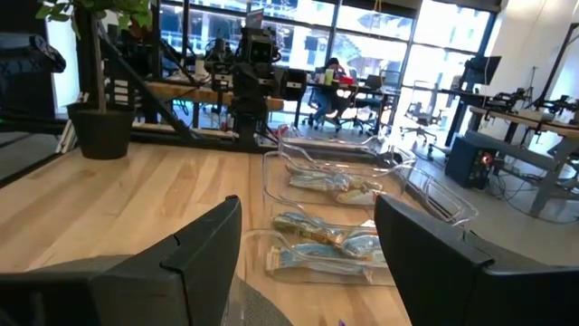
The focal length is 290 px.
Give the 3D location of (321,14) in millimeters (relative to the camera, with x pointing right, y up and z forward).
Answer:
(487, 2179, 4322)

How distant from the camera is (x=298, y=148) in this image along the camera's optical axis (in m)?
0.80

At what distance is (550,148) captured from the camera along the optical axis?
2.95m

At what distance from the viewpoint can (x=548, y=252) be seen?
2078 millimetres

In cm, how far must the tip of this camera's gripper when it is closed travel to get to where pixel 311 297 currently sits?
25.4

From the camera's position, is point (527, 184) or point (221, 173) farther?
point (527, 184)

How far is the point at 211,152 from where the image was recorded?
2.387 feet

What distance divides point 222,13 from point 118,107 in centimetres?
401.5

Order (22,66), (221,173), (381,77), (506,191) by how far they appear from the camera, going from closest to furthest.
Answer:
(221,173) < (22,66) < (506,191) < (381,77)

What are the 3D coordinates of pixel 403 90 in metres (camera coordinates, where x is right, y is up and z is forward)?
(1.737, 1.085, 4.426)

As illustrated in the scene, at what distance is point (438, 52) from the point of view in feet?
14.46

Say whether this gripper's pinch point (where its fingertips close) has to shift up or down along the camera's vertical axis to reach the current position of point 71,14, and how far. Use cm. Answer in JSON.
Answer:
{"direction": "up", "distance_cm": 29.3}

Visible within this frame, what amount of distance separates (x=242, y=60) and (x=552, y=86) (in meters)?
4.34

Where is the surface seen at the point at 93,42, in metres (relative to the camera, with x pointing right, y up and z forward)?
(-0.384, 0.236, 0.575)

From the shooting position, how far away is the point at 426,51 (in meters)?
4.40

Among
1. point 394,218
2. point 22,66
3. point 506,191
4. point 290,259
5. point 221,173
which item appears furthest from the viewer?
point 506,191

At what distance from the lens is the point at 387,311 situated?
32.3 centimetres

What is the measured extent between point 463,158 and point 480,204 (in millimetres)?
653

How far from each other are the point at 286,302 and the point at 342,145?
1.989ft

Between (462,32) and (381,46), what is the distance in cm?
121.3

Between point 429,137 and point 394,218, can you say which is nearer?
point 394,218

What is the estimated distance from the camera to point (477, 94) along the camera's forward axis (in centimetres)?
353.4

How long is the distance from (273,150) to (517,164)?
354.3 cm

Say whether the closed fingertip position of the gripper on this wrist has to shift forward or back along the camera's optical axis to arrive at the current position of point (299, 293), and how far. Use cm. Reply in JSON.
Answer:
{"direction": "forward", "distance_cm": 22.0}

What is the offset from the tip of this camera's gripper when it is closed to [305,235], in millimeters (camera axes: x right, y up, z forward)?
(12, -81, 289)

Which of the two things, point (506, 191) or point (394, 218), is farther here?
point (506, 191)

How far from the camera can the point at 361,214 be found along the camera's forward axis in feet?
1.73
